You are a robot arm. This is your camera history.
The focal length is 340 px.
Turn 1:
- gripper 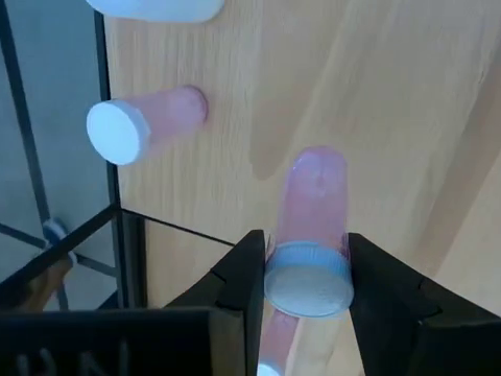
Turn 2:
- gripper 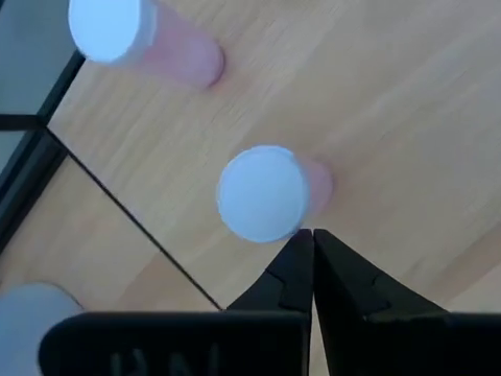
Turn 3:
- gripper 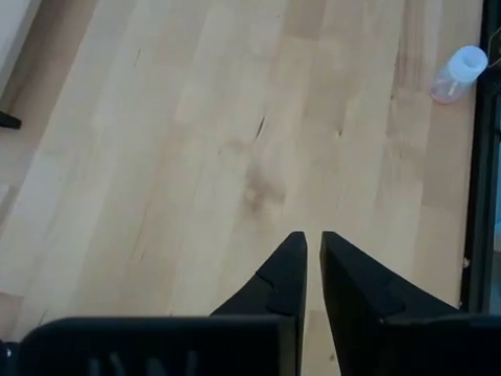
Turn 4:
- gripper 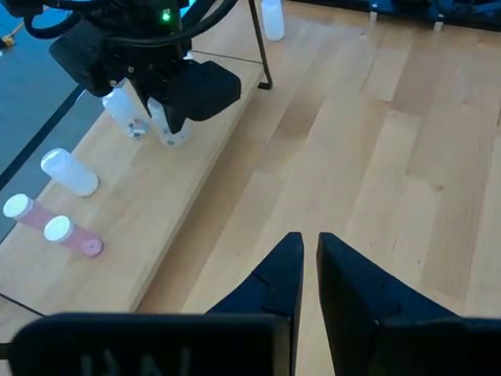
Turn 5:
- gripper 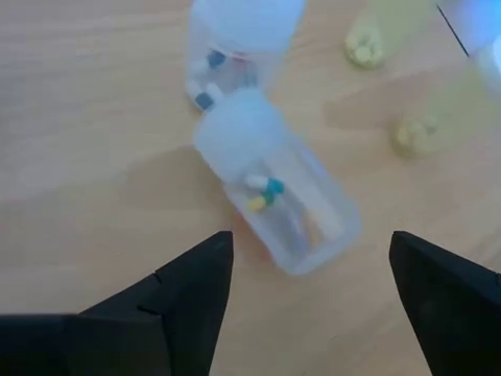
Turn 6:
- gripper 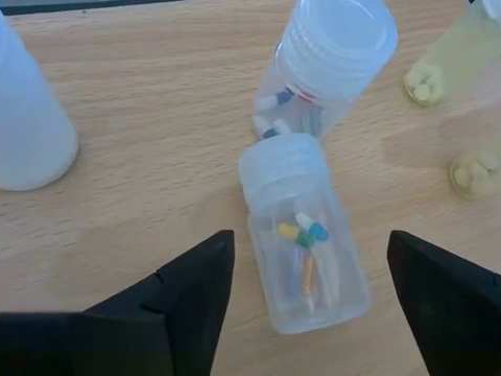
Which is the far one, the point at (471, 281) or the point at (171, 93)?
The point at (171, 93).
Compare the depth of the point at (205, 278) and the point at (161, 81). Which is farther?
The point at (161, 81).
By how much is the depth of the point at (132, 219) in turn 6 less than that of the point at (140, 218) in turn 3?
241 mm.
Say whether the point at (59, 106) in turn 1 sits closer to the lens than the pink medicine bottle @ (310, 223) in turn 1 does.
Nope.
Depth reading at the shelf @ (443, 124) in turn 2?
129 mm.
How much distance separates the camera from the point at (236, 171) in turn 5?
114 mm.
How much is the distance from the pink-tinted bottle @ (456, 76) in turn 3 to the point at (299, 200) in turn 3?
203 mm.
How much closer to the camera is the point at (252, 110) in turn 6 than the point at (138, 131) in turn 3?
247 mm.
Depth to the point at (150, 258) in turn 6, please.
124 mm.
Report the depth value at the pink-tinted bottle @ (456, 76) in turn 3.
322 mm.
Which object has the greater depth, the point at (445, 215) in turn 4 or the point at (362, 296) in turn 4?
The point at (445, 215) in turn 4.
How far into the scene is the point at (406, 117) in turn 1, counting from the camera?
155 mm.
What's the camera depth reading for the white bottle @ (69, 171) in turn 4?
403 mm.
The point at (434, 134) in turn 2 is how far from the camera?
131 mm.
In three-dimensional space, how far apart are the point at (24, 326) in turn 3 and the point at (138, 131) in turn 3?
227 mm.
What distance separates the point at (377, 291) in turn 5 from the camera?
139 mm.
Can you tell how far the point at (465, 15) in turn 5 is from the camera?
287 mm.
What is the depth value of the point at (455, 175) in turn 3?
347 mm.
